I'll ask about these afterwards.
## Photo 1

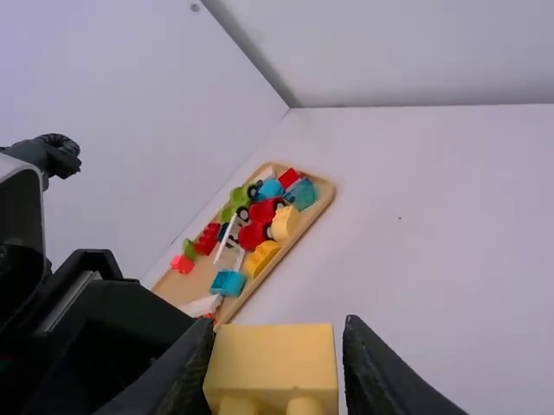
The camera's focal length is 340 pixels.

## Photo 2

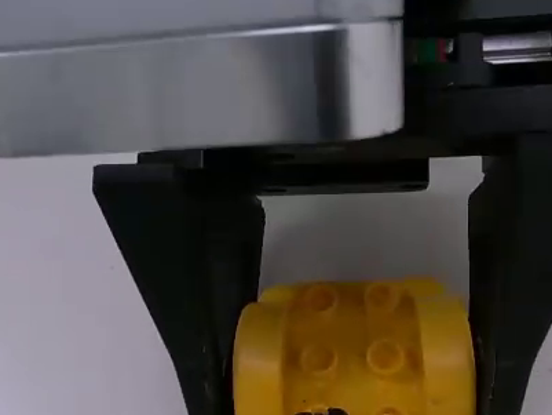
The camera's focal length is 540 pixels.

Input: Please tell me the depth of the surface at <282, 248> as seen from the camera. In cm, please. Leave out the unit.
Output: 18.0
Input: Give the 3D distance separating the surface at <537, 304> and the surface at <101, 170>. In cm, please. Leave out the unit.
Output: 8.9
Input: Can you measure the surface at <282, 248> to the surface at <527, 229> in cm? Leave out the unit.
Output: 9.5
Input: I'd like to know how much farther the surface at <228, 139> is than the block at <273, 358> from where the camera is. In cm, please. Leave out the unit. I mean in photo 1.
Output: 72.5
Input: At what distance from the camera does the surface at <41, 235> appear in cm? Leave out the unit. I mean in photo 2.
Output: 20.0
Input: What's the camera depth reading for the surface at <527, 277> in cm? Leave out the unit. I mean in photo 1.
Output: 25.9
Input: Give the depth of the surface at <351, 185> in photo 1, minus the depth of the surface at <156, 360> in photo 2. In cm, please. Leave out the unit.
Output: 32.6
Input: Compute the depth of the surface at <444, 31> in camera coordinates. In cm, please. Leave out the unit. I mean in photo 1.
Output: 40.4
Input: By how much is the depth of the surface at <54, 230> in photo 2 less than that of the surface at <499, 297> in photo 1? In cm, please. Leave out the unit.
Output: 6.3
